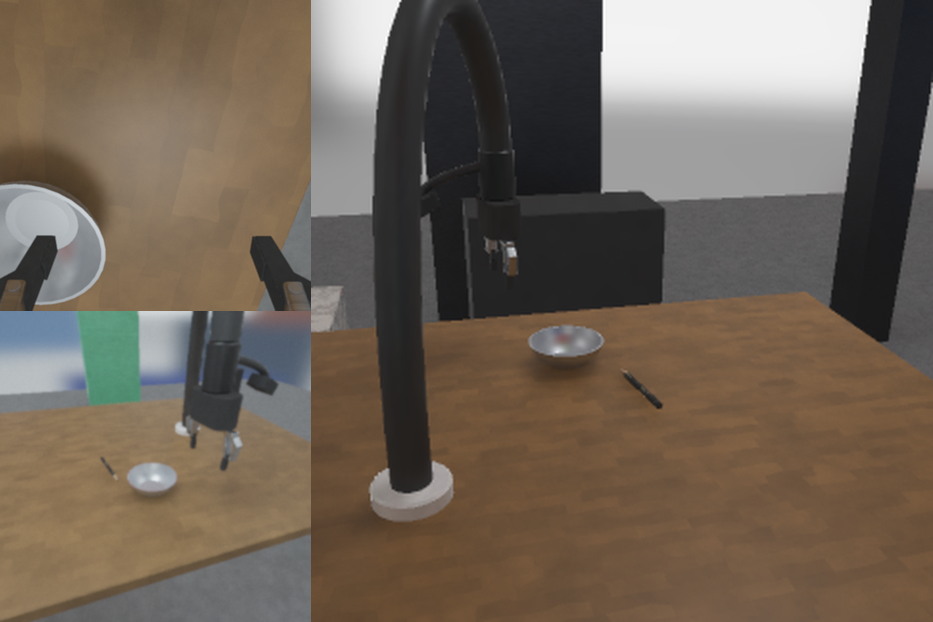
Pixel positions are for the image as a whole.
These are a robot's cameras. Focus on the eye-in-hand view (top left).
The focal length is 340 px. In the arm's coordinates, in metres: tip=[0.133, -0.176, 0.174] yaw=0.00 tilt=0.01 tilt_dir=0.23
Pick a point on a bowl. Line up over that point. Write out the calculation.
Bowl: pixel (13, 227)
Going straight down, the gripper lands at: (151, 140)
Gap right in the picture ≈ -0.120 m
Gap up in the picture ≈ -0.079 m
Picture right, in the arm's axes = (cos(yaw), sin(yaw)) = (cos(0.00), sin(0.00)) = (1.000, 0.000)
Picture up, in the arm's axes = (-sin(yaw), cos(yaw)) = (0.000, 1.000)
Move = gap right × picture right + gap up × picture up = -0.120 × (1.000, 0.000) + (-0.079) × (0.000, 1.000) = (-0.120, -0.079) m
Goal = tip + move = (0.133, -0.176) + (-0.120, -0.079) = (0.013, -0.255) m
Length of the move = √((-0.120)² + (-0.079)²) = 0.144 m
Lined up before the move (within 0.02 m)? 0.144 ≥ 0.02, so no
